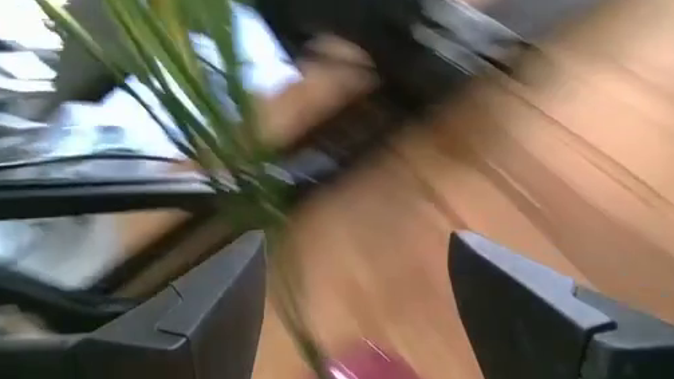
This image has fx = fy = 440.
camera-to-surface at column 374, row 86 distance: 37.6 cm.
farther target (the surface at column 527, row 340, the surface at column 631, row 28): The surface at column 631, row 28.
camera-to-surface at column 283, row 194 distance: 37.5 cm.
viewer distance to the surface at column 550, row 334: 6.9 cm.
